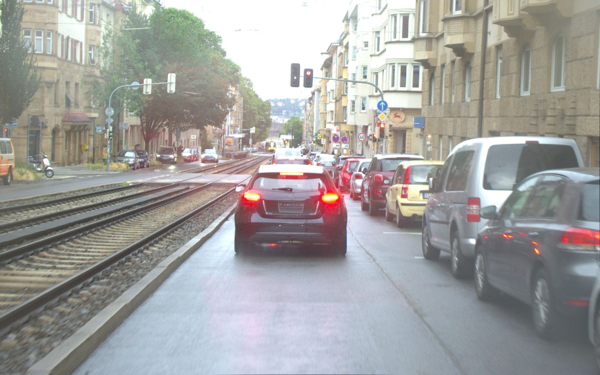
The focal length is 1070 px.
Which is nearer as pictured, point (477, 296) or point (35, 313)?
point (35, 313)

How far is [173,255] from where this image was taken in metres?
16.2

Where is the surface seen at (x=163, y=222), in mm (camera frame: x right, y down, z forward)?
(-3037, 878, 24217)

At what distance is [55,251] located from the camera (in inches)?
673

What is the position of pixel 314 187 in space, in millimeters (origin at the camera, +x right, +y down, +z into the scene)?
(250, 65, 16025)

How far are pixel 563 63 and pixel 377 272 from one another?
622 inches

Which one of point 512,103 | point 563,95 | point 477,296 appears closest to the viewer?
point 477,296

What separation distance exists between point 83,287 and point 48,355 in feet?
14.4

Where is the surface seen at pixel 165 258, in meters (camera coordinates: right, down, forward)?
(-1.93, 1.08, 15.60)

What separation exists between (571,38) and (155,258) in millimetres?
16187

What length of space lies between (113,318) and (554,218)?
12.9ft

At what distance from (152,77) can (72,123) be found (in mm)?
6560

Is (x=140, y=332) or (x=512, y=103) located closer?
(x=140, y=332)

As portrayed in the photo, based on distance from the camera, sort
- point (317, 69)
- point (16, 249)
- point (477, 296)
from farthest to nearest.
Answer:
point (317, 69) → point (16, 249) → point (477, 296)

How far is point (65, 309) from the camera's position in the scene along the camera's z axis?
10.7m

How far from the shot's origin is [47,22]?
7006cm

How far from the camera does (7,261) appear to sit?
1460 cm

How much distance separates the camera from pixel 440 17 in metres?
50.1

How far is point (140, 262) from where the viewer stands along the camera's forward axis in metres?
15.5

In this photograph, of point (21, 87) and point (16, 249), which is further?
point (21, 87)

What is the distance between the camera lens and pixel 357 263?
15.9 meters

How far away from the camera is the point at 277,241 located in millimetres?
16006

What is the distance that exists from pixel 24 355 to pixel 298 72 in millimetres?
50152
